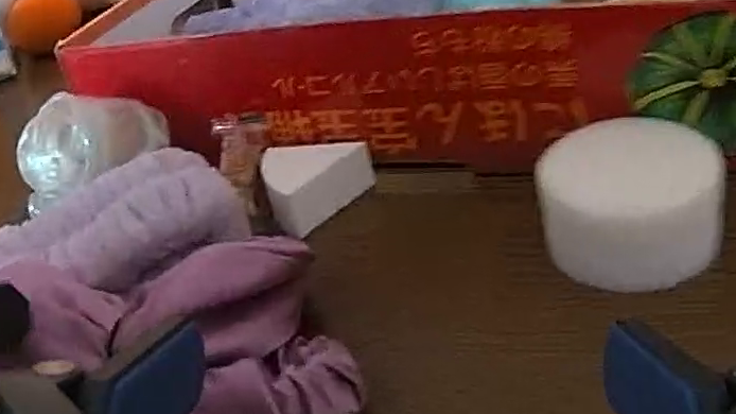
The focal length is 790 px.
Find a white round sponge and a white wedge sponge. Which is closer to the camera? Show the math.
White round sponge: pixel (630, 217), depth ≈ 22.7 cm
White wedge sponge: pixel (315, 185), depth ≈ 30.3 cm
Compare the depths: 22.7 < 30.3
Closer: white round sponge
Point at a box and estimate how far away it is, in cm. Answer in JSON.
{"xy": [458, 79], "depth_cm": 29.3}
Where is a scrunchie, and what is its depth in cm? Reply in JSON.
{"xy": [246, 333], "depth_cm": 21.1}
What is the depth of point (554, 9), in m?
0.267
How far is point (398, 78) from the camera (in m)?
0.299
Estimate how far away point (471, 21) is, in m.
0.278
